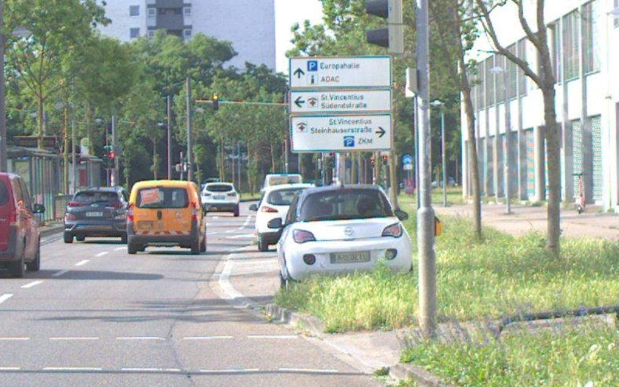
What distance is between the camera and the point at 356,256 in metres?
35.2

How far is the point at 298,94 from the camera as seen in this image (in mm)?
71737

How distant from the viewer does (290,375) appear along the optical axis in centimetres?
2231

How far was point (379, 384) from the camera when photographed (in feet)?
71.1

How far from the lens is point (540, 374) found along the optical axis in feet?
62.5

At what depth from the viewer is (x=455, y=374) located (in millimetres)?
20994

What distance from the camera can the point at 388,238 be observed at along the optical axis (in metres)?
35.2

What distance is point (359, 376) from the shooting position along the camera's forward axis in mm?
22497

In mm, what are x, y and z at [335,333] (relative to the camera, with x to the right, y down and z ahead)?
(266, 1424, 27408)

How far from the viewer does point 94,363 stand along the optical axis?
2377 centimetres

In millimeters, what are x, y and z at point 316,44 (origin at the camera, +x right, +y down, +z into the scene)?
(183, -4041, 73441)
